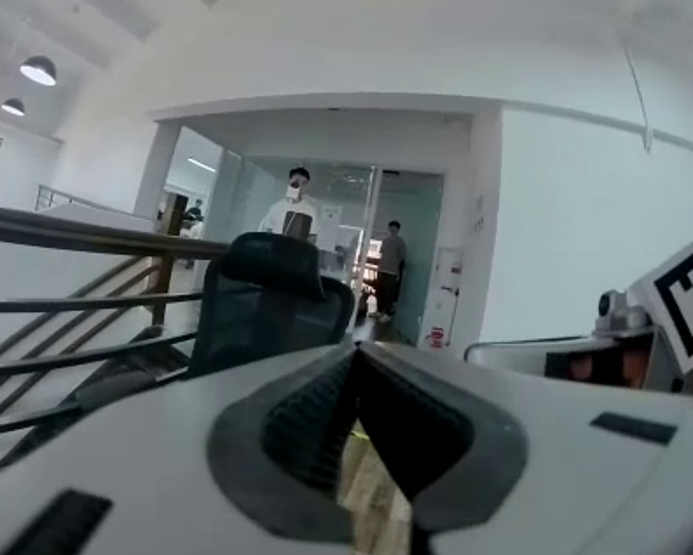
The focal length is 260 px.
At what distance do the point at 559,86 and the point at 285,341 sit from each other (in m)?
2.053

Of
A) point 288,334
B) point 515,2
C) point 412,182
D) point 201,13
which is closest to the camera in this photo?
point 288,334

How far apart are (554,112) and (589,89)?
0.325 m

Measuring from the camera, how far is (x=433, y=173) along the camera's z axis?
3257 mm

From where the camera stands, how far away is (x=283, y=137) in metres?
3.668

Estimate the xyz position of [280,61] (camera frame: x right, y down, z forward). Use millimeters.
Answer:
(-577, -1737, 1663)

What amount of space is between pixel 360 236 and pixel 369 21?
281.2cm

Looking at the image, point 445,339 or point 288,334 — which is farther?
point 445,339

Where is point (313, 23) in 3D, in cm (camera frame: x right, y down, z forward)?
(-30.8, -209.4, 154.7)

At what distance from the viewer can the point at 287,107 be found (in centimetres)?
184.6

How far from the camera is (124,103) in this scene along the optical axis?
2.548 m

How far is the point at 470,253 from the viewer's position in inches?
83.91

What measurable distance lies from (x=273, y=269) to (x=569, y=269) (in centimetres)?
157.9

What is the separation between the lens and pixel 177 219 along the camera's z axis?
88.07 inches

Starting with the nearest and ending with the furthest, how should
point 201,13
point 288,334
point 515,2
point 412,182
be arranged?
point 288,334 → point 515,2 → point 201,13 → point 412,182

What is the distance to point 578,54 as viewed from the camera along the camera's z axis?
3.217 feet

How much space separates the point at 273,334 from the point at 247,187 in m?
4.187

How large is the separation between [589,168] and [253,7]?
3.342 m

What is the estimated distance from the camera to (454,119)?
2.977 meters

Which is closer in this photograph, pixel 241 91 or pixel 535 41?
pixel 535 41

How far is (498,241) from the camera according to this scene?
137.9 centimetres

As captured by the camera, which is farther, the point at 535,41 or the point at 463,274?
the point at 463,274

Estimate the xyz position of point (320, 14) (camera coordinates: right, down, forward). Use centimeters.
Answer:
(-25.1, -218.7, 152.1)
